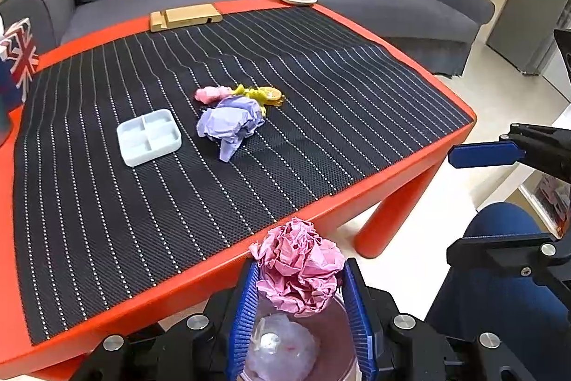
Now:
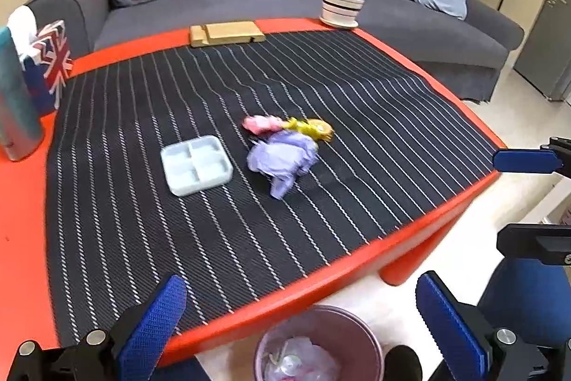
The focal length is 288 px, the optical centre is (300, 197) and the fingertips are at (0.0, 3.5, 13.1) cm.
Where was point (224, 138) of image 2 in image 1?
[176, 110]
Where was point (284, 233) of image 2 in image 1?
[232, 194]
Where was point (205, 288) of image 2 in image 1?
[155, 253]
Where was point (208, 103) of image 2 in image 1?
[163, 81]
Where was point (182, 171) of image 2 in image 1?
[136, 144]
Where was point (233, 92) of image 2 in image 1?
[187, 69]
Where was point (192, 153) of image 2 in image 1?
[146, 126]
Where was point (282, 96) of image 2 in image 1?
[235, 69]
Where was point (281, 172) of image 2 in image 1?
[226, 134]
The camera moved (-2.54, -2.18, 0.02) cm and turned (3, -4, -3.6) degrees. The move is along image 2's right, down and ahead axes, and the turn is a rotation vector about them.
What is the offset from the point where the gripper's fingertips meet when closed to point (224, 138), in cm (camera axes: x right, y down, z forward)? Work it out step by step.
Match in image 1: (176, 110)
Lens distortion: too large to triangulate
Estimated depth ≈ 28.4 cm
Right of the camera ≈ -7.8 cm
Down from the camera ≈ -6.1 cm
Offset = (right, down, depth) − fingertips = (-7.8, -6.1, 28.4) − (0.0, 3.5, 13.1) = (-7.8, -9.6, 15.3) cm
If I closed now, would that point be between the fingertips? no
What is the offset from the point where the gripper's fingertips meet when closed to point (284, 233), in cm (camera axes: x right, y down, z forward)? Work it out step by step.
Match in image 1: (232, 194)
Lens distortion: small
Corrected for the turn = (232, 194) rotated by (-3, 4, 3.6) degrees = (253, 205)
Shift in x = 253 − 284 = -31 px
Pixels from centre = 253 − 300 = -47 px
Depth = (focal length × move right − pixels from centre × move ahead) / shift = (288 × (-2.54) − (-47) × 0.02) / (-31) = (-731.52 − (-0.94)) / (-31) = -730.58 / (-31) = 23.6 cm
Right of the camera = (x − centre x) × depth / focal length = (284 − 300) × 23.6 / 288 = -1.3 cm
Down from the camera = (y − centre y) × depth / focal length = (233 − 197) × 23.6 / 288 = 3.0 cm
Offset = (right, down, depth) − fingertips = (-1.3, 3.0, 23.6) − (0.0, 3.5, 13.1) = (-1.3, -0.5, 10.5) cm
If I closed now, would that point be between the fingertips? no
